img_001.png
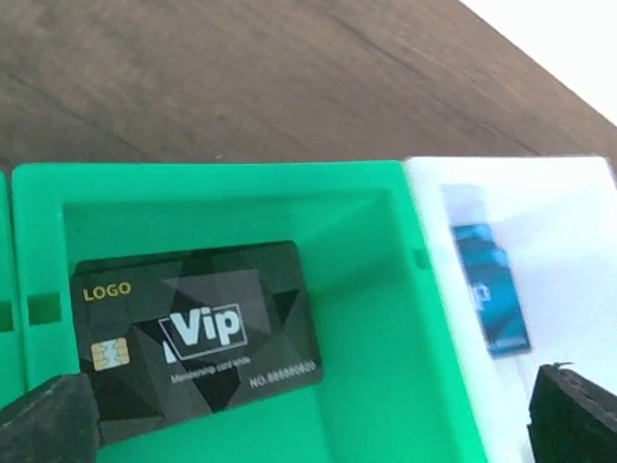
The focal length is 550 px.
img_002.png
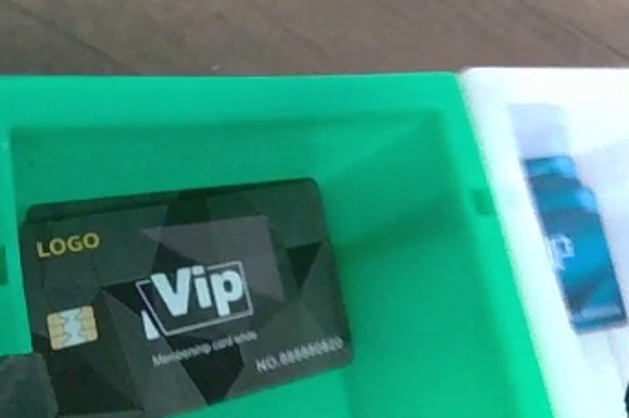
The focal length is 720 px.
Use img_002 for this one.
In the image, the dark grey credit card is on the left.
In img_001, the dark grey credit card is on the left.
